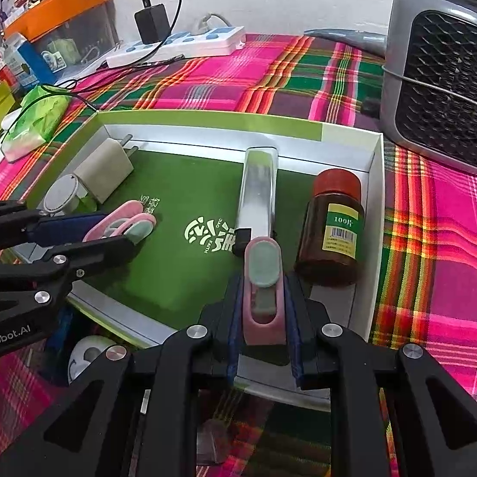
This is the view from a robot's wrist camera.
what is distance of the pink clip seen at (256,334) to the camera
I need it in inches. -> approx. 4.0 in
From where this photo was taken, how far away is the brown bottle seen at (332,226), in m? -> approx. 0.114 m
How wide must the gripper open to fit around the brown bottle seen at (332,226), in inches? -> approx. 1.1 in
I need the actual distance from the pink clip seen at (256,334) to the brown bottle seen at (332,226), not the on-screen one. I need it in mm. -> approx. 57 mm
